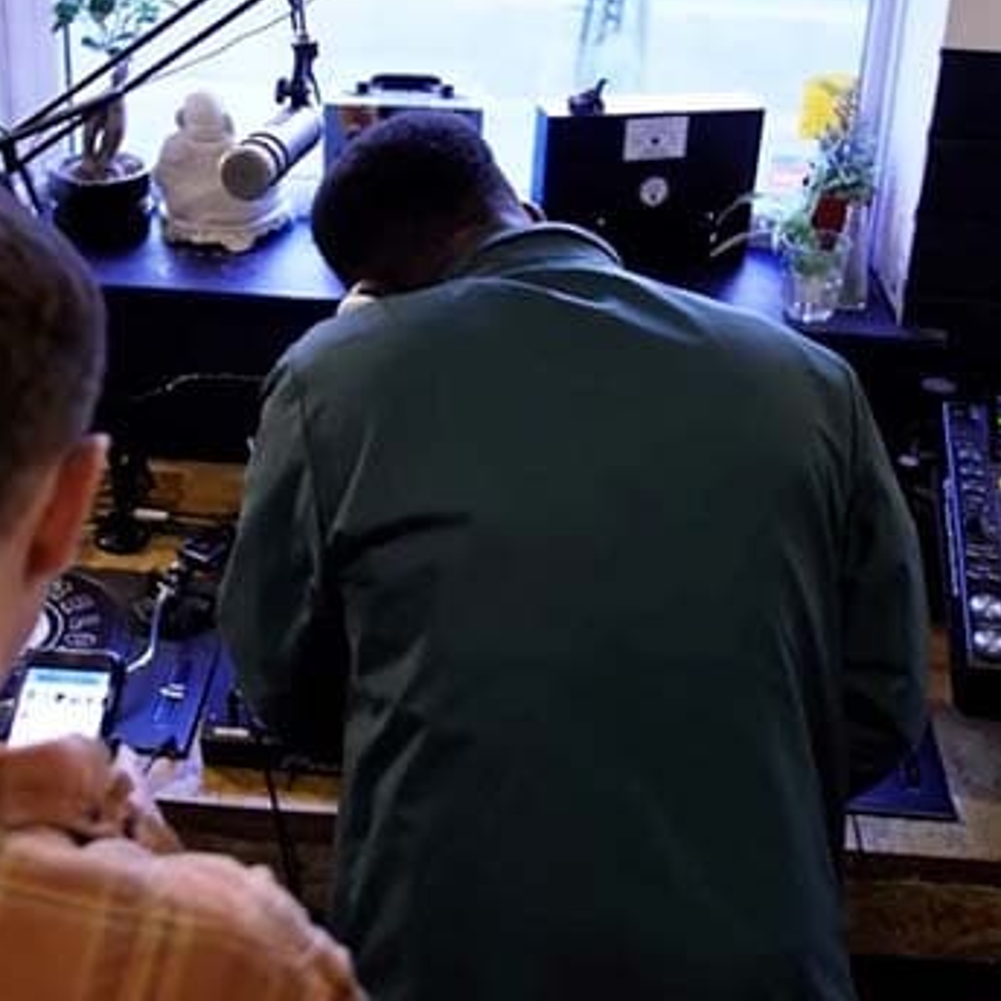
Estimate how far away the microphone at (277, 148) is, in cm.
176.7
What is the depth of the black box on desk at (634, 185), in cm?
198.5
